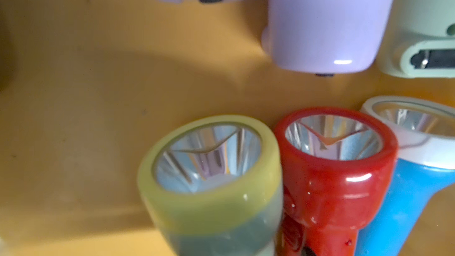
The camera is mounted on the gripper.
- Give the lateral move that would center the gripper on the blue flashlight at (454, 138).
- Right 7.8 cm
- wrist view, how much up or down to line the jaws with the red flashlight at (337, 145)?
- Up 4.6 cm
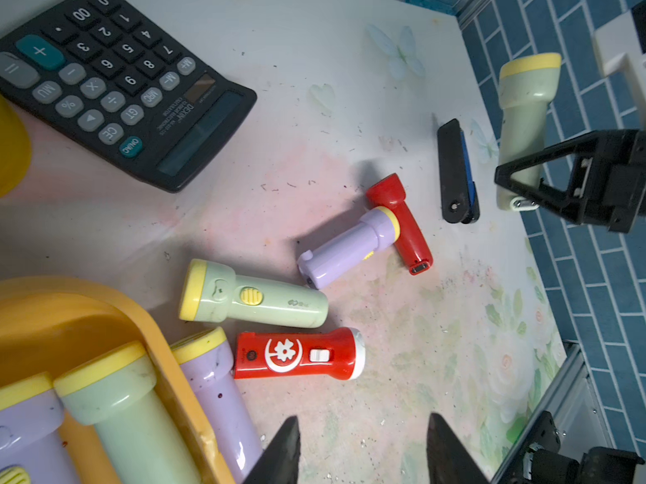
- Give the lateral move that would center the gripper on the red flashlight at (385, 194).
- Right 2.5 cm
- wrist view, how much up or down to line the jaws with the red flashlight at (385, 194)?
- Up 0.2 cm
